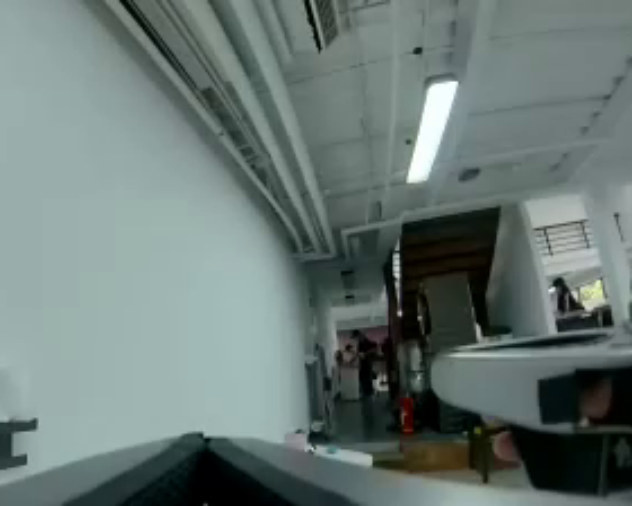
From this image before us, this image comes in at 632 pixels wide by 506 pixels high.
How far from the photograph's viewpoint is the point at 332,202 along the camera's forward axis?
12.661 ft

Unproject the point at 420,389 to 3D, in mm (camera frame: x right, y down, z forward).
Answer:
(1476, 1789, 4601)

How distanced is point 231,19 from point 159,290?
122.7cm

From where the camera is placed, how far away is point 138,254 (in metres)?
1.048

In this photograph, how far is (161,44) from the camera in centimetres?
135.3

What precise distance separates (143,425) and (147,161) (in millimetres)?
998

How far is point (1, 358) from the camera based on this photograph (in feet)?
1.503

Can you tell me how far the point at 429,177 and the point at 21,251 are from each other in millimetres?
3621

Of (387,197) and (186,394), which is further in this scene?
(387,197)

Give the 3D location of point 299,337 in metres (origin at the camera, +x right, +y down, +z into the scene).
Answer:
(-0.172, 0.991, 4.007)

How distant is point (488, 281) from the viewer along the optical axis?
4.833 metres

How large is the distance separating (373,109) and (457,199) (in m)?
1.989

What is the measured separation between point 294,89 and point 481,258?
11.772 feet

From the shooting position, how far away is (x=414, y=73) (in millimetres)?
2304

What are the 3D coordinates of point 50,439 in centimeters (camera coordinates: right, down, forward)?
(-56.3, 43.4, 54.1)

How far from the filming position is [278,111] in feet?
6.328

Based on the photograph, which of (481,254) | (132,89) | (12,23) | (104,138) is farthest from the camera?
(481,254)

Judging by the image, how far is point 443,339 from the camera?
13.043ft

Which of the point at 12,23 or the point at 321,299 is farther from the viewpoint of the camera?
the point at 321,299

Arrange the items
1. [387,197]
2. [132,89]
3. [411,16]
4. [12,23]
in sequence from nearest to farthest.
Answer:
[12,23]
[132,89]
[411,16]
[387,197]

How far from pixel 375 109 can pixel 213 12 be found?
1.619 m

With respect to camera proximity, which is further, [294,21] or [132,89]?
[294,21]

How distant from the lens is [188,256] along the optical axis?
143.5cm
